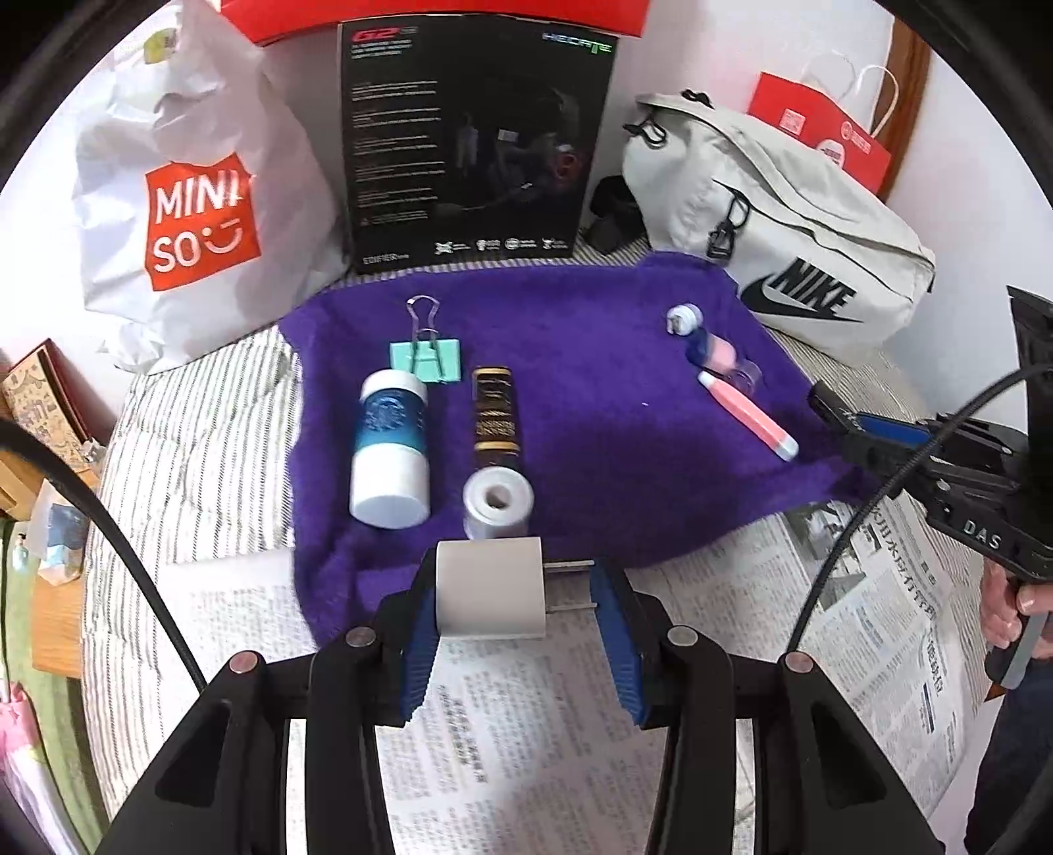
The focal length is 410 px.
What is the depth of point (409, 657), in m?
0.074
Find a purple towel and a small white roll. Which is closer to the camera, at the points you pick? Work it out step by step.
Purple towel: at (638, 467), depth ≈ 22.4 cm
Small white roll: at (487, 583), depth ≈ 10.1 cm
Compare the depths: 10.1 < 22.4
Answer: small white roll
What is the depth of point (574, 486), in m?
0.213
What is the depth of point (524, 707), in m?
0.152
